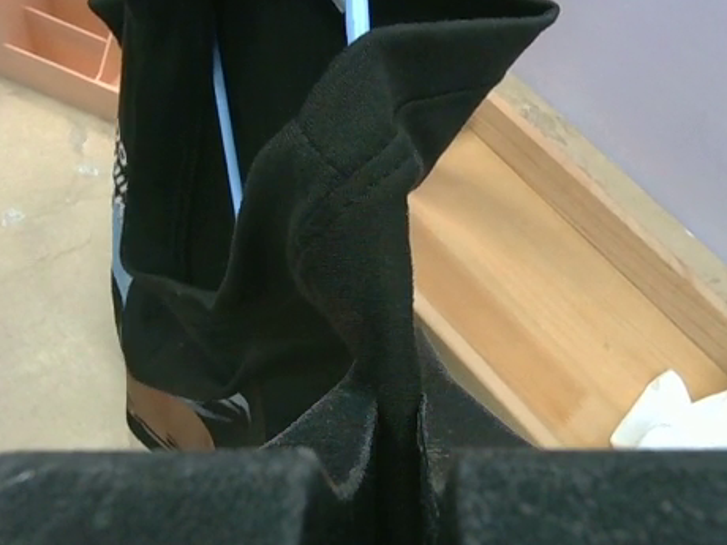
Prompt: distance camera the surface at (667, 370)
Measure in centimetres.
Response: About 52.8 cm from the camera.

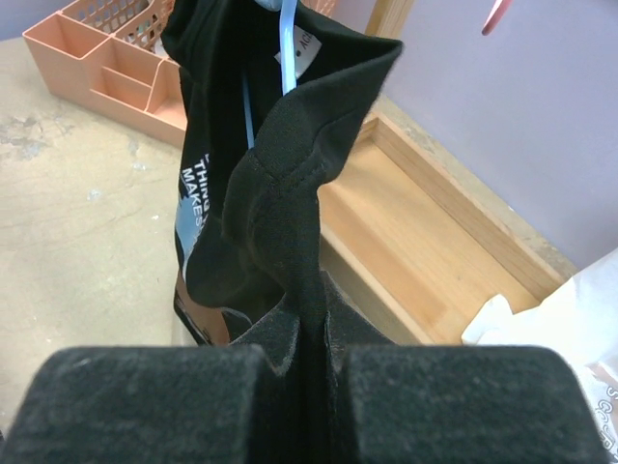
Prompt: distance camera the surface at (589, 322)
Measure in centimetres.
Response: About 46.2 cm from the camera.

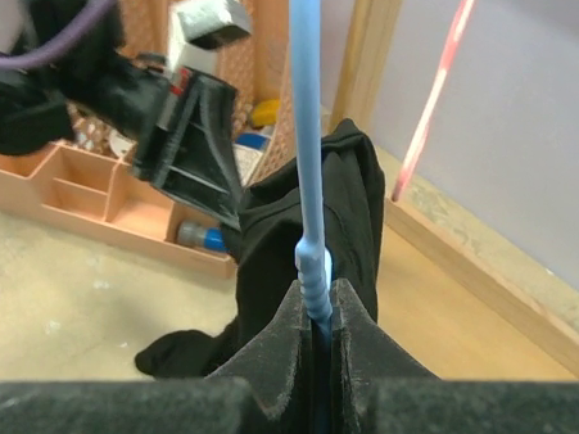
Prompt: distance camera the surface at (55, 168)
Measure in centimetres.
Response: About 63.8 cm from the camera.

